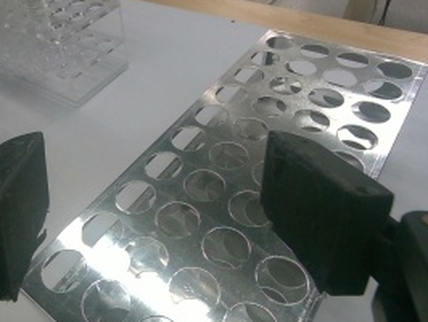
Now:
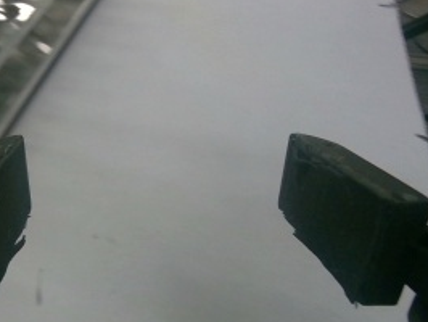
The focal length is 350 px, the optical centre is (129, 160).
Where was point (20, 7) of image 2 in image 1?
hidden
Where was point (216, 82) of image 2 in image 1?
out of view
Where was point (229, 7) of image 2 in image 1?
out of view
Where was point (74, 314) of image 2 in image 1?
out of view
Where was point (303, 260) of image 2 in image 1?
out of view
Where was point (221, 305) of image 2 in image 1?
out of view
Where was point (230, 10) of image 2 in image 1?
out of view
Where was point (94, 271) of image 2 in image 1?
out of view
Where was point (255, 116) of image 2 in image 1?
out of view
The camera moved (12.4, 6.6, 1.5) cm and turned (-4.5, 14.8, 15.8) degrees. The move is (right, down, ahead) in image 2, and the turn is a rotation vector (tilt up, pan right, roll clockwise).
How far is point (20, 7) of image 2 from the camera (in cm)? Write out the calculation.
Match in image 1: hidden, so can't triangulate
Depth ≈ 19.1 cm
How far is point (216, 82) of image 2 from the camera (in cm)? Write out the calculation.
Match in image 1: out of view, so can't triangulate
Depth ≈ 21.1 cm
